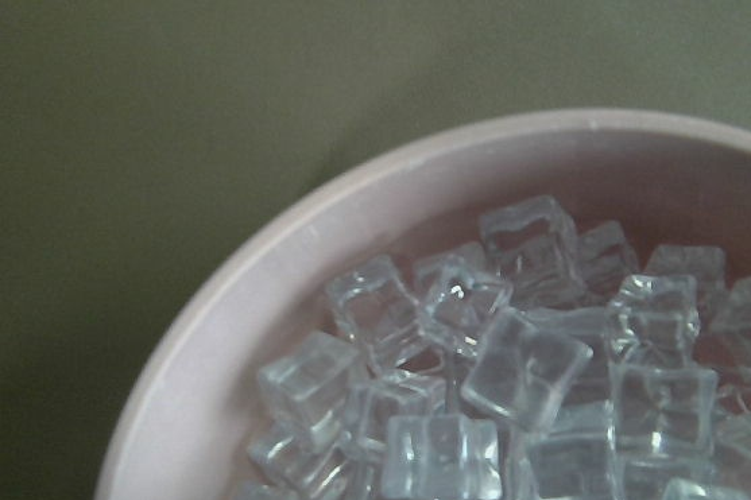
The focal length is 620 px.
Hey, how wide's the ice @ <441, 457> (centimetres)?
2.0
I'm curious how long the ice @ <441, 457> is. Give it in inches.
1.1
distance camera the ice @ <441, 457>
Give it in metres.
0.154
